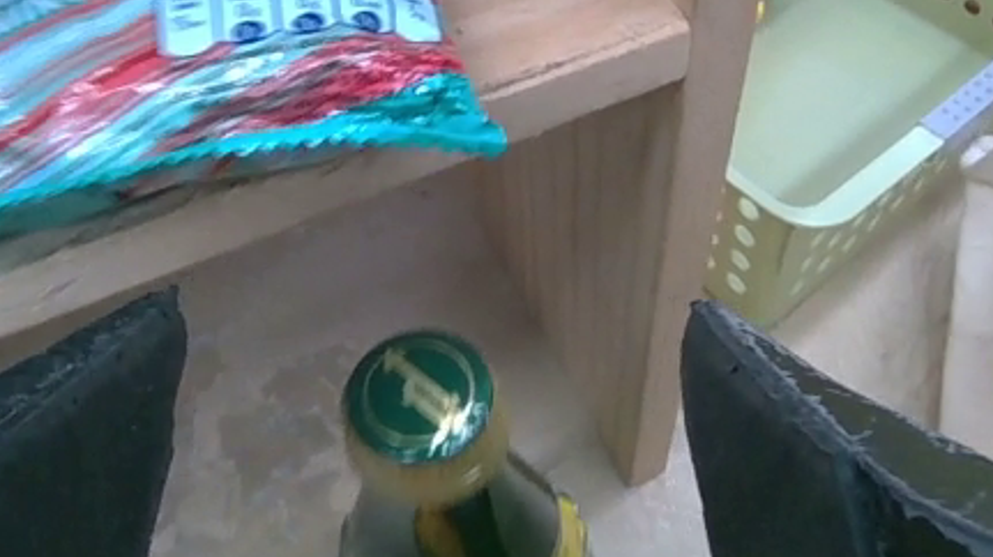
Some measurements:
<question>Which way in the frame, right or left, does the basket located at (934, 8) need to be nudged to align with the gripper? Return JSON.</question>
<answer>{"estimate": "left"}</answer>
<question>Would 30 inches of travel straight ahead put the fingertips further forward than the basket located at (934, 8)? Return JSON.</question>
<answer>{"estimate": true}</answer>
